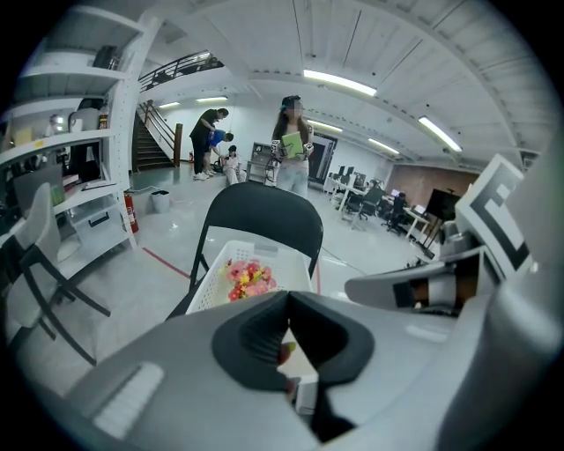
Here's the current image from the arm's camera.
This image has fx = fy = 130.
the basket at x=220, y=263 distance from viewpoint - 13.6 in
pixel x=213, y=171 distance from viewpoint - 123.3 in
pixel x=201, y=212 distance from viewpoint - 68.0 in
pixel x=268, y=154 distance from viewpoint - 144.9 in
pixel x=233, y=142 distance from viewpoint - 142.8 in
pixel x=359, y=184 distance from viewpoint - 115.8 in
